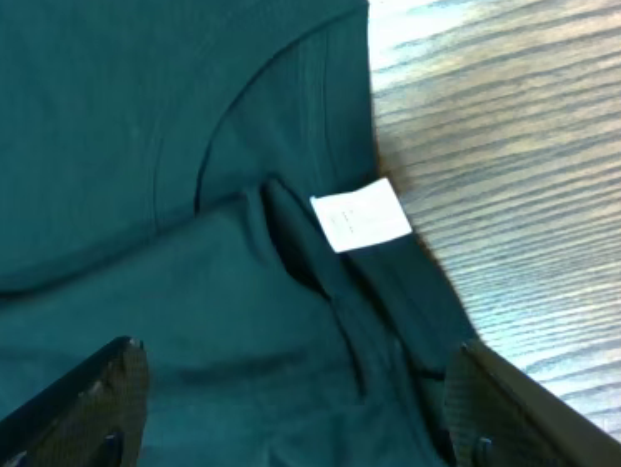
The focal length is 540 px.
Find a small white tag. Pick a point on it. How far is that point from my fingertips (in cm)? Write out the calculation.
Where the fingertips would meet: pixel (293, 368), depth ≈ 9.5 cm
Small white tag: pixel (360, 215), depth ≈ 22.9 cm
Forward = object depth - fingertip depth = 22.9 - 9.5 = 13.4 cm
Right of the fingertips ≈ 2.8 cm
Down from the fingertips ≈ -1.5 cm
Straight-line distance = sqrt(forward^2 + right^2 + down^2) = sqrt(13.4^2 + 2.8^2 + (-1.5)^2) = 13.8 cm
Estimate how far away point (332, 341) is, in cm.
24.4
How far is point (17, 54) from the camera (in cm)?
23.6
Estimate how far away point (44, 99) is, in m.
0.239
